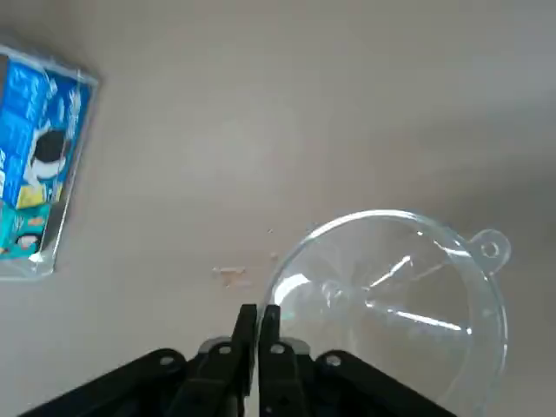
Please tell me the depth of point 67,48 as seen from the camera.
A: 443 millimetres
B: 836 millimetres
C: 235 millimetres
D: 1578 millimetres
A
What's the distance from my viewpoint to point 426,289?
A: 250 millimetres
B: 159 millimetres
B
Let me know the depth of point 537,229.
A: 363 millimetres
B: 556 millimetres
A
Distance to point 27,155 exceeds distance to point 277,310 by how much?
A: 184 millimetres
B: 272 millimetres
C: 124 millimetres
B
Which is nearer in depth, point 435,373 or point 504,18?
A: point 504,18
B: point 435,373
B
